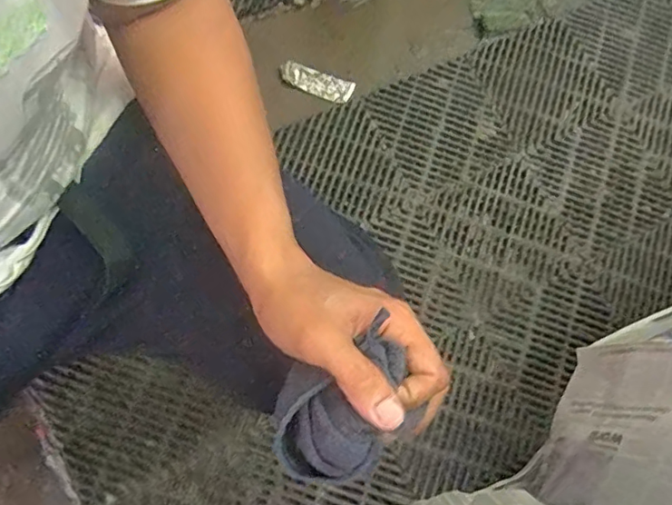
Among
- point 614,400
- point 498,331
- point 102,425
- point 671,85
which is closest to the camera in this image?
point 614,400

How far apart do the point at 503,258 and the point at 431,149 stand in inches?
8.13

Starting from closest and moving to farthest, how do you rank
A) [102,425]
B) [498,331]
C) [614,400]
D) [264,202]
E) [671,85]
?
1. [264,202]
2. [614,400]
3. [102,425]
4. [498,331]
5. [671,85]

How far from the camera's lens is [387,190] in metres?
0.85

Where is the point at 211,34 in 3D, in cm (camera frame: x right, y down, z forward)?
(-8.8, -15.5, 38.7)

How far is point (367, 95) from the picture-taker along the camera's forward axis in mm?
885

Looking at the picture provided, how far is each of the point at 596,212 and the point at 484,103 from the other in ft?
0.82

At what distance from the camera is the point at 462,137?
0.88 m

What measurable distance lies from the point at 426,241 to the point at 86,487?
22.98 inches

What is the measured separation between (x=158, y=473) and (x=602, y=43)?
0.99m

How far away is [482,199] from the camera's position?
86.5 cm

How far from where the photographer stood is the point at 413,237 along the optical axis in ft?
2.75

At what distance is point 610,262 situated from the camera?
0.86 metres

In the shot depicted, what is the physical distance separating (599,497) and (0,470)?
0.71 m

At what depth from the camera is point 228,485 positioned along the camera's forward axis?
0.73 meters

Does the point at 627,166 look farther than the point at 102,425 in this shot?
Yes

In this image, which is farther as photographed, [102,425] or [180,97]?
[102,425]

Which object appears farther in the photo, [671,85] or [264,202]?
[671,85]

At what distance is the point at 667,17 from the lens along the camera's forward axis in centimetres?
95.9

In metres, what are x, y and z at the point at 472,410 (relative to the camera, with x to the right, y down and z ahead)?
(0.196, 0.227, 0.781)

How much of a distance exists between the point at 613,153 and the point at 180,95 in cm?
76.0

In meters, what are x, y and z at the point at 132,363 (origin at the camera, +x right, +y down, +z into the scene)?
(-0.280, 0.153, 0.751)

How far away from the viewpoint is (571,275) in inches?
33.13
